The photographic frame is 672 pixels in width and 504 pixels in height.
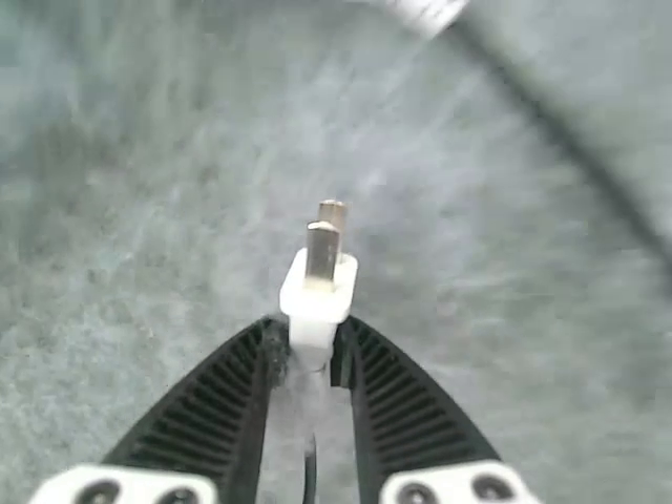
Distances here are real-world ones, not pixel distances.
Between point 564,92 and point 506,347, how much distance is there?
0.079 m

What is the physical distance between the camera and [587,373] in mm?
159

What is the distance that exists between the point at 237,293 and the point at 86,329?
0.048 meters

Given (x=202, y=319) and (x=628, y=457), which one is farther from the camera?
(x=628, y=457)

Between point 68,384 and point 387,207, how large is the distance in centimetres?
11.6

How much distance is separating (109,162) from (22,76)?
0.030 meters

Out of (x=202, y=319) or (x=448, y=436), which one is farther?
(x=202, y=319)

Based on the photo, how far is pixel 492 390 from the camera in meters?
0.159

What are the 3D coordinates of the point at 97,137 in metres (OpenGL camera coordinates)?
(-0.068, 0.031, -0.129)

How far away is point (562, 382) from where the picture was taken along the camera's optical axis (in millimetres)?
160

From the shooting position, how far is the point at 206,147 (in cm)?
13.2

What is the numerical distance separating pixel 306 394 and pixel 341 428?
1.65 inches

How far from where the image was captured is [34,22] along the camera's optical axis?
0.393 ft

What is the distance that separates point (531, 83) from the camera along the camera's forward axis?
5.12 inches

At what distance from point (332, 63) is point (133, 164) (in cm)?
6.1

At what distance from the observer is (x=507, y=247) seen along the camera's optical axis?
145 millimetres

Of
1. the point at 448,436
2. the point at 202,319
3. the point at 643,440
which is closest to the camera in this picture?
the point at 448,436

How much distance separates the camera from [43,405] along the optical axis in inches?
6.06

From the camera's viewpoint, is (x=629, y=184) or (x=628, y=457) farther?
(x=628, y=457)

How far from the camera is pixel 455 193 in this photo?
13.9 cm

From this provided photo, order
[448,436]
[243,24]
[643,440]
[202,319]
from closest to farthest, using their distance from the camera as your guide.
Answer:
[448,436] → [243,24] → [202,319] → [643,440]

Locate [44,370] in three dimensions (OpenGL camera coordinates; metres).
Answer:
(-0.096, -0.037, -0.150)

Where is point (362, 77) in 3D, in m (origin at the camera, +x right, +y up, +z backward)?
(0.004, 0.047, -0.128)
